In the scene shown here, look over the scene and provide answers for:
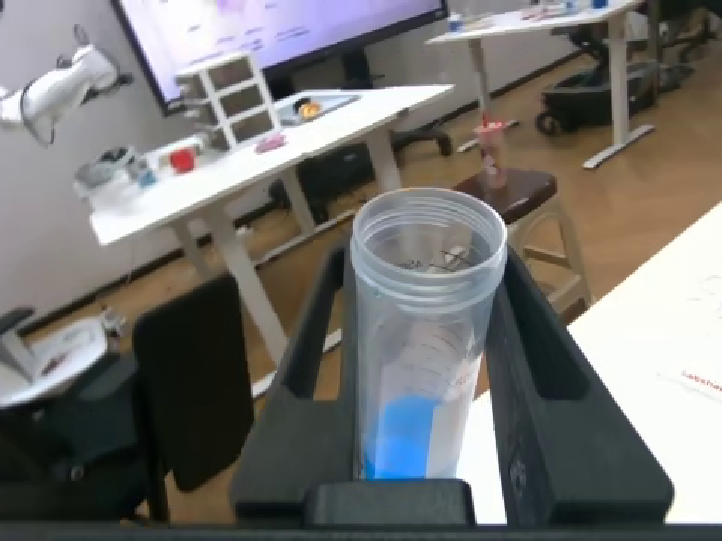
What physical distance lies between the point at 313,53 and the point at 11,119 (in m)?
1.903

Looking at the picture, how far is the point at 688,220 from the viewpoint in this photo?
1.790m

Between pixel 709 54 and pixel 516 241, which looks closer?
pixel 516 241

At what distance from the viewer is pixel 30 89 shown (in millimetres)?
1182

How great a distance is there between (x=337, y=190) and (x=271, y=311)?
1672 millimetres

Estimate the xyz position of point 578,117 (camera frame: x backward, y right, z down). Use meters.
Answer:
(-2.841, 1.299, -0.910)

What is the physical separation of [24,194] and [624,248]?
2.807 m

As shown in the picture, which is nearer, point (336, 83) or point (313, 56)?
point (313, 56)

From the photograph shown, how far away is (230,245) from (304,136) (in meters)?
0.445

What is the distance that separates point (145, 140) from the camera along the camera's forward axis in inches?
107.05

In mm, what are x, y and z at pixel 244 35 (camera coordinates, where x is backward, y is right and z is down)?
(-2558, -610, -1237)

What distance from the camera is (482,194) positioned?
139.0 cm

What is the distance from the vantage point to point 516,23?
8.063ft

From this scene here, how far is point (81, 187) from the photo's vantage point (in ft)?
6.263

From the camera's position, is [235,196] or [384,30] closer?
[235,196]

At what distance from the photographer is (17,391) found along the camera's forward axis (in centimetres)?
160.6

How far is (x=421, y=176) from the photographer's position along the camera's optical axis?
2983 mm
